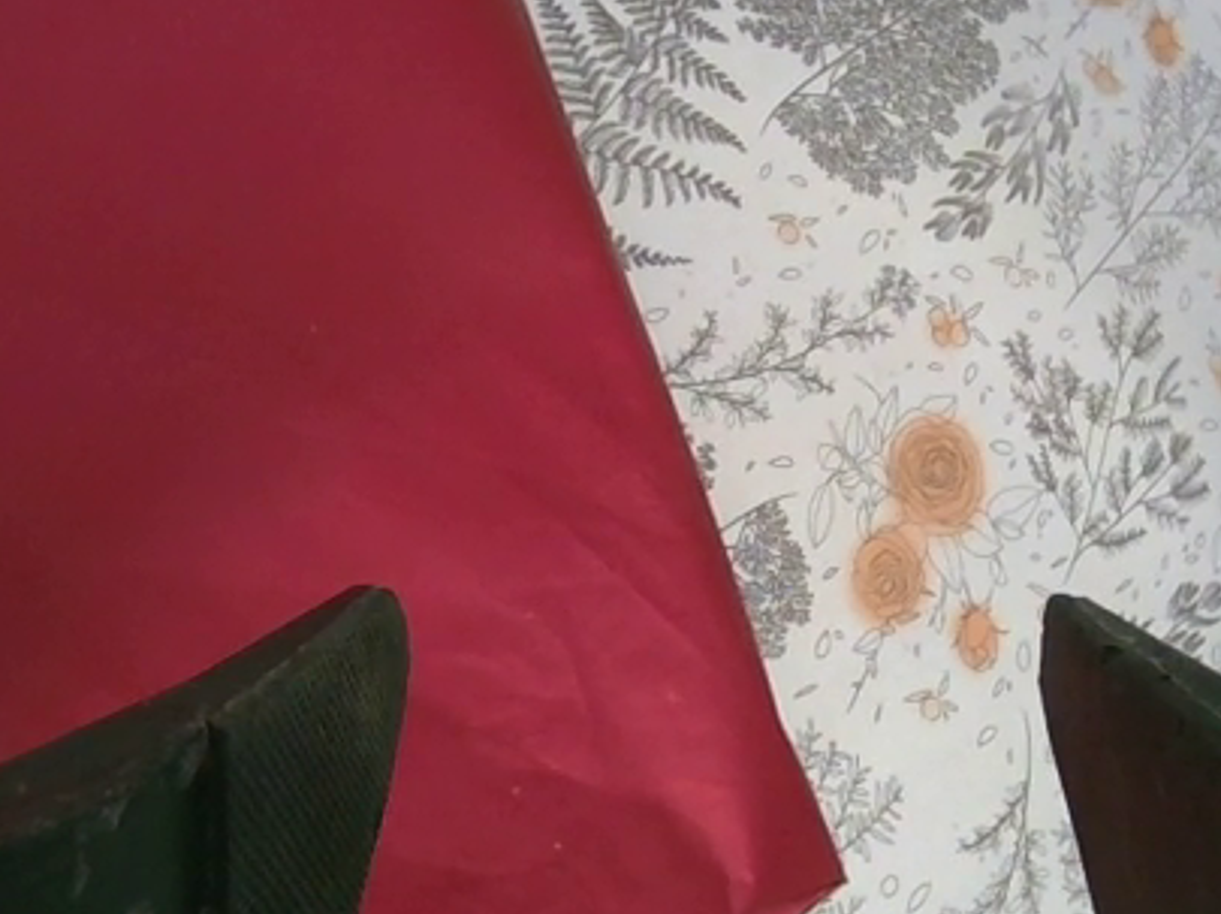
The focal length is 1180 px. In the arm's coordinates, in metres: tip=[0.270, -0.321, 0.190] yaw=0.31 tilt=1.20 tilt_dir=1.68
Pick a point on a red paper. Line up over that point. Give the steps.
Red paper: pixel (194, 306)
Spot straight below the gripper: (451, 699)
Gap right in the picture ~ -0.064 m
Gap up in the picture ~ 0.081 m
Picture right, in the arm's axes = (cos(yaw), sin(yaw)) = (cos(0.31), sin(0.31)) = (0.952, 0.305)
Picture up, in the arm's axes = (-sin(yaw), cos(yaw)) = (-0.305, 0.952)
Move = gap right * picture right + gap up * picture up = -0.064 * (0.952, 0.305) + 0.081 * (-0.305, 0.952) = (-0.086, 0.058) m
Target = tip + move = (0.270, -0.321) + (-0.086, 0.058) = (0.184, -0.263) m
Length of the move = sqrt((-0.086)**2 + 0.058**2) = 0.104 m
Already lined up (within 0.02 m)? 0.104 >= 0.02, so no
